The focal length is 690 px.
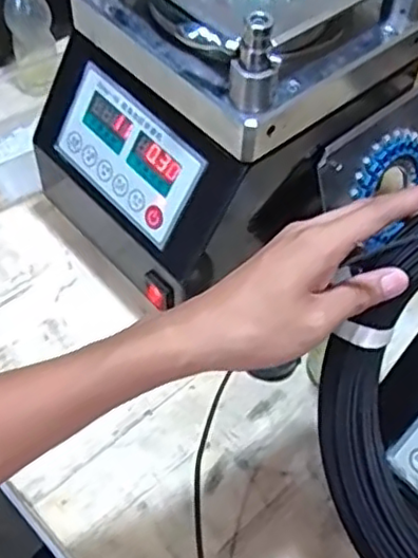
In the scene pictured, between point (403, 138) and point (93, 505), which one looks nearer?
point (93, 505)

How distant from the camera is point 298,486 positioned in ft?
1.881

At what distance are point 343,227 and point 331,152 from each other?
21.7cm

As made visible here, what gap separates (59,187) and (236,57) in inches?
12.91

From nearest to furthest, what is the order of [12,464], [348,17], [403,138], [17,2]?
[12,464]
[348,17]
[403,138]
[17,2]

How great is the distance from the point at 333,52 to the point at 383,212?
19.8cm

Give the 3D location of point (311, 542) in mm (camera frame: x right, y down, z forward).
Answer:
(82, 211, 547)

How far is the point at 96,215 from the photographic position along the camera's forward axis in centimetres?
72.3

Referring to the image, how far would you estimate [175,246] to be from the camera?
1.895 ft

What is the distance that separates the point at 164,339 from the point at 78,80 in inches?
12.72

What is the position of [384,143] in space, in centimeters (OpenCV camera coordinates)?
(16.0, -12.4, 62.2)

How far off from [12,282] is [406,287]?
0.418 m

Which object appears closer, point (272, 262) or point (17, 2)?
point (272, 262)

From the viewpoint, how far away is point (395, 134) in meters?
0.629

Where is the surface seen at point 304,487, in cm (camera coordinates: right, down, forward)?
(8.0, 17.4, 57.2)

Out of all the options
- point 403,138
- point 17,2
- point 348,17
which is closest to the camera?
point 348,17

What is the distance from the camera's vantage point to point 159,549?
54.3 centimetres

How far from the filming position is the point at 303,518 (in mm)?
558

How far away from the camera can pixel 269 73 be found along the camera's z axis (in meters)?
0.472

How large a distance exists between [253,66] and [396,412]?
25.5cm

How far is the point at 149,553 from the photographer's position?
1.777 feet

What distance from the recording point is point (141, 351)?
0.368 m

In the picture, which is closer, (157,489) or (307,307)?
(307,307)
